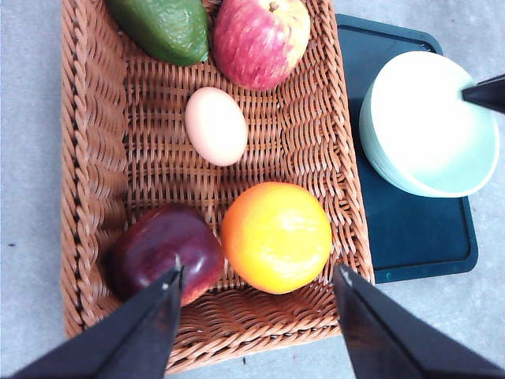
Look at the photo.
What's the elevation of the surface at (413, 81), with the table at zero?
3.7 centimetres

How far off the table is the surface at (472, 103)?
5.7 centimetres

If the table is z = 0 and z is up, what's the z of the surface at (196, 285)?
6.6 centimetres

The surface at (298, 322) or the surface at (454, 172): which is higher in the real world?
The surface at (298, 322)

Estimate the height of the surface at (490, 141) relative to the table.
6.1 centimetres

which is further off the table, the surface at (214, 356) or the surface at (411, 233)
The surface at (214, 356)

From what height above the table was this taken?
28.3 centimetres

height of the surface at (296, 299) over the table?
3.5 centimetres

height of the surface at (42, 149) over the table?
0.0 centimetres

